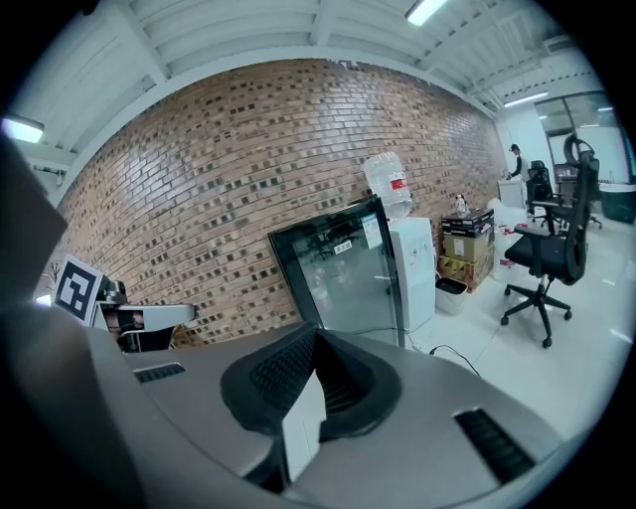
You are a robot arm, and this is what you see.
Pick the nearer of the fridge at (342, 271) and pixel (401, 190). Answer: the fridge at (342, 271)
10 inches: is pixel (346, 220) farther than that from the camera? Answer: yes
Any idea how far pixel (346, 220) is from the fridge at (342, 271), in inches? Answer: approximately 6.1 inches
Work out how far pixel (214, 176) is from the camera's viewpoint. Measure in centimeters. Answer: approximately 81.7 centimeters
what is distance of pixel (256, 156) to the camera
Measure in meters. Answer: approximately 0.861 meters
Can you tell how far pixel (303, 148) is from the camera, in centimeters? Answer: approximately 92.0 centimeters
